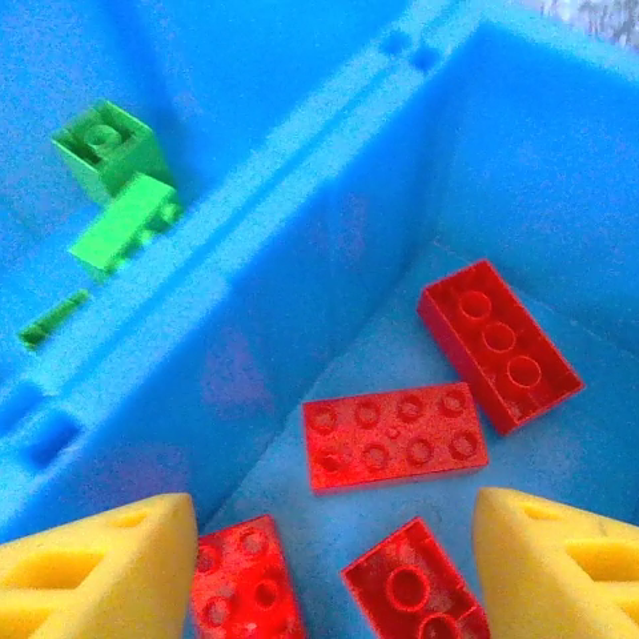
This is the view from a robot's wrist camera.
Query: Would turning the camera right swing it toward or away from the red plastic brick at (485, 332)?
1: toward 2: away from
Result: 1: toward
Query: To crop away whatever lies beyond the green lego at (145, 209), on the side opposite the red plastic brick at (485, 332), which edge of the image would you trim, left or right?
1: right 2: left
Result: 2: left
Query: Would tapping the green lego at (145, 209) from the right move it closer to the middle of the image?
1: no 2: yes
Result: 1: no
